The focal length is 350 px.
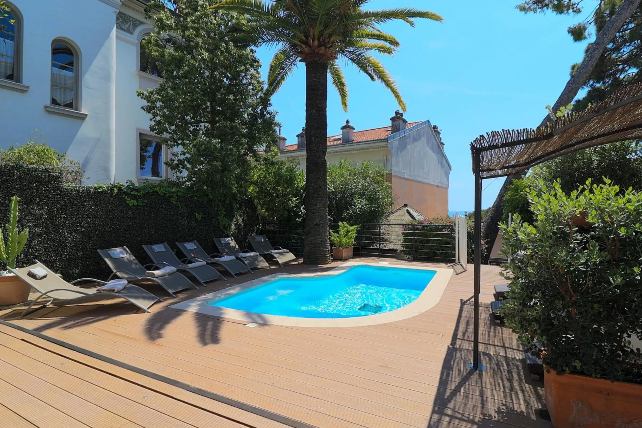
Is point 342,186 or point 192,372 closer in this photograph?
point 192,372

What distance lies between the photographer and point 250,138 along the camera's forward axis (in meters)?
9.83

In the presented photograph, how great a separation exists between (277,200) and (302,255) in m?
1.93

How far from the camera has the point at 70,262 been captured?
6.77 metres

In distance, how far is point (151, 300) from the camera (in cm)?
548

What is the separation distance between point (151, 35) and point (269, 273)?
276 inches

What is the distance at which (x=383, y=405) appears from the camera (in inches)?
105

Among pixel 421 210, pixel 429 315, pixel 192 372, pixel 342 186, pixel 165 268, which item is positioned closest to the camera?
pixel 192 372

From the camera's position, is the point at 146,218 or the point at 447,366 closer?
the point at 447,366

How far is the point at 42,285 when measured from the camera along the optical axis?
16.6 feet

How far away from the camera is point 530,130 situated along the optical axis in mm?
3058

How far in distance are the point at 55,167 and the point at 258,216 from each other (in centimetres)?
601

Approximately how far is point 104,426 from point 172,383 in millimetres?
633

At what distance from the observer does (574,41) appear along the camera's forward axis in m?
13.2

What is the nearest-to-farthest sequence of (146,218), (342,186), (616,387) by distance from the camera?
(616,387) → (146,218) → (342,186)

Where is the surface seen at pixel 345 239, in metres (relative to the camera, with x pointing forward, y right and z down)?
(10.98, 0.77, 0.79)

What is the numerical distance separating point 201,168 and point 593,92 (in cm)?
1429

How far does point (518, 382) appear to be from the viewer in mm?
3042

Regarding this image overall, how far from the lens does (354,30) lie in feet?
30.7

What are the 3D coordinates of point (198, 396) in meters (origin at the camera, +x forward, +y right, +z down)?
(2.80, -0.98, 1.46)

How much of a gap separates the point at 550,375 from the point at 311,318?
3.49m

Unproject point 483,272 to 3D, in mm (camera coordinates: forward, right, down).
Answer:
(8366, 3839, 1395)

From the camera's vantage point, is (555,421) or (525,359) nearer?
(555,421)
